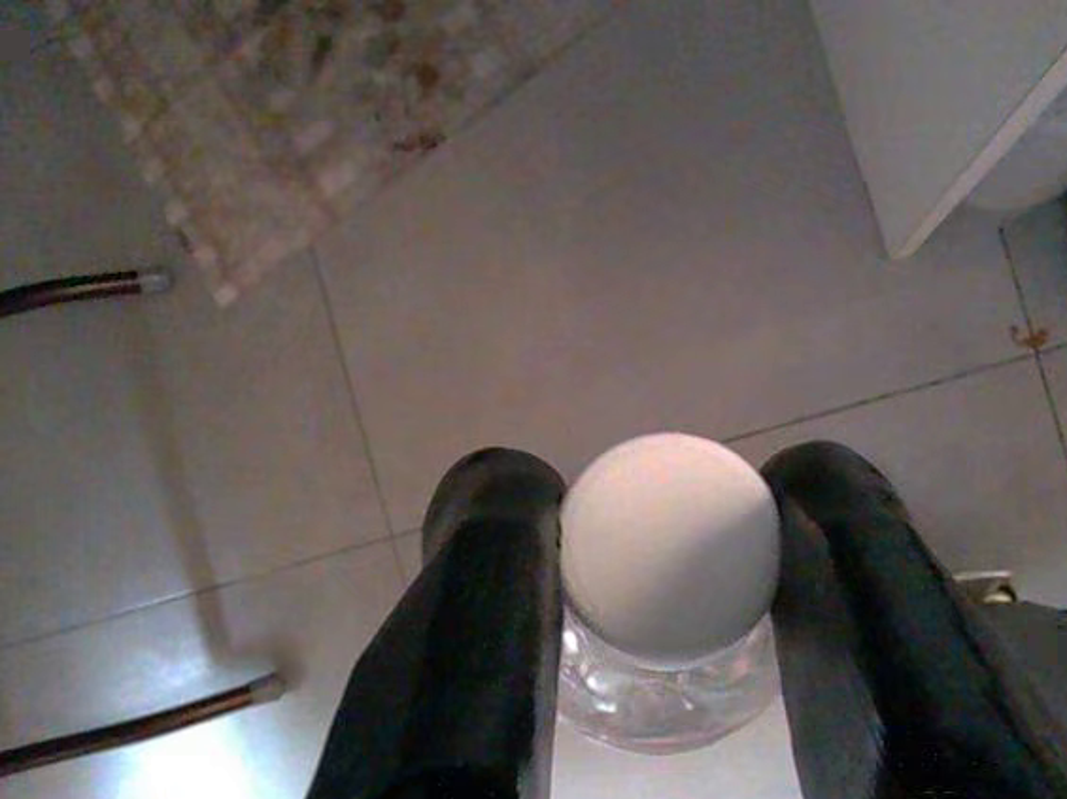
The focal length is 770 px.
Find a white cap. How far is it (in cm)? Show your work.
Position in the image: (669, 520)
Opposite edges: (670, 433), (670, 665)
Apparent size = 665 - 433 = 232 px
Physical size: about 2.7 cm
Distance = focal length * physical size / apparent size = 770 * 2.7 / 232 = 9.0 cm
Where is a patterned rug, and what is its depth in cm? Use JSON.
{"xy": [270, 112], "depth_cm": 72.7}
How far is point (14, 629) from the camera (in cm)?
82.3
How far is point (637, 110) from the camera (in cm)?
66.0
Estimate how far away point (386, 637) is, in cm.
6.5
